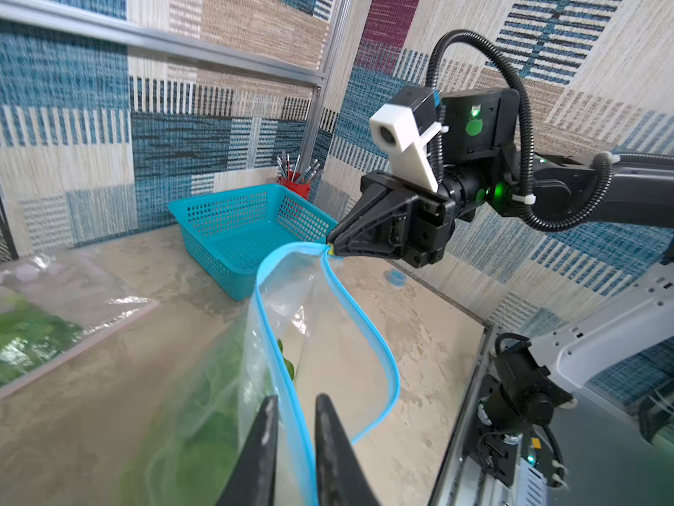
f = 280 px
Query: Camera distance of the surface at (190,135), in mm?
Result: 624 mm
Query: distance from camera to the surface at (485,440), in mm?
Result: 497 mm
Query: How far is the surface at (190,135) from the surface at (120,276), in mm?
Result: 340 mm
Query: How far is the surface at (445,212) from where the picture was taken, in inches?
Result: 10.4 in
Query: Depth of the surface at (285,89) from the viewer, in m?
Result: 0.774 m
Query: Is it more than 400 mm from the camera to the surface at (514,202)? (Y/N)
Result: N
